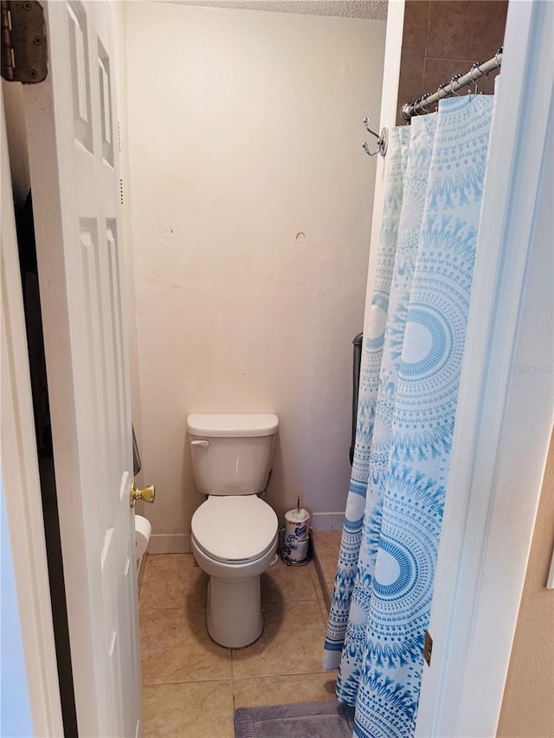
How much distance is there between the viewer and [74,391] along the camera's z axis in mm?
688

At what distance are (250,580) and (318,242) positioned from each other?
1.43 meters

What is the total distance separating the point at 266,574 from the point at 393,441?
141 centimetres

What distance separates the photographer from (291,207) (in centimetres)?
219

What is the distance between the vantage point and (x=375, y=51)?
208cm

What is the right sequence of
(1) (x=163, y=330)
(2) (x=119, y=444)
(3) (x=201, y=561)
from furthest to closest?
(1) (x=163, y=330) → (3) (x=201, y=561) → (2) (x=119, y=444)

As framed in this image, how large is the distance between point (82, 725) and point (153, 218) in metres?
1.78

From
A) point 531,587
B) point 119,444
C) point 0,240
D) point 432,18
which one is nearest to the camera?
point 0,240

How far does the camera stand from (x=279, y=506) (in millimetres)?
2539

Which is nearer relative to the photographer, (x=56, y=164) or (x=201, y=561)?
(x=56, y=164)

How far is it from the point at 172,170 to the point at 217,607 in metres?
1.75

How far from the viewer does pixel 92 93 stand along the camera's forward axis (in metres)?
0.83

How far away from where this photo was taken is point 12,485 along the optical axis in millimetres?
583

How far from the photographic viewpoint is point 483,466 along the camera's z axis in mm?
639

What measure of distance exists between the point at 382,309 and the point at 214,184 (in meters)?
1.03

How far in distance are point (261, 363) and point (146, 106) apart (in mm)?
1154

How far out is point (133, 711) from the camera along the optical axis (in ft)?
4.20

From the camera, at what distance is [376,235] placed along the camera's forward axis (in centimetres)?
167

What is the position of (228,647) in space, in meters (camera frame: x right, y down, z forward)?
(-0.19, 1.07, 1.96)

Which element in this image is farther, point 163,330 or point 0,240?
point 163,330

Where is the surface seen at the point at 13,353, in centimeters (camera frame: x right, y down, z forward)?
(-30, -2, 57)

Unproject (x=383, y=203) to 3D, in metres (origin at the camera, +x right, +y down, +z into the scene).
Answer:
(0.32, -0.50, 1.55)

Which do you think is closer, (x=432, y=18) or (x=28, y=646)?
(x=28, y=646)
